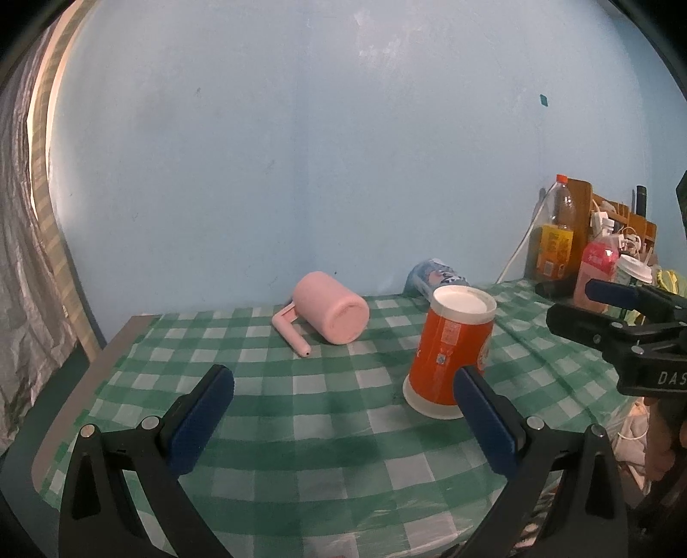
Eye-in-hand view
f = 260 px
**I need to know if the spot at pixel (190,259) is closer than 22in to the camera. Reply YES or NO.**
YES

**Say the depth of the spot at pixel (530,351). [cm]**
It's 30.1cm away.

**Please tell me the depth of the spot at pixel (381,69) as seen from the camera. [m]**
The depth is 0.329m.

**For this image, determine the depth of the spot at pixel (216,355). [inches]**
Estimated at 12.5in.

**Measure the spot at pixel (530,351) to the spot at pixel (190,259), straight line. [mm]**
Approximately 562mm.

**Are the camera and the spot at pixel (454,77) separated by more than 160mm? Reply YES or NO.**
YES

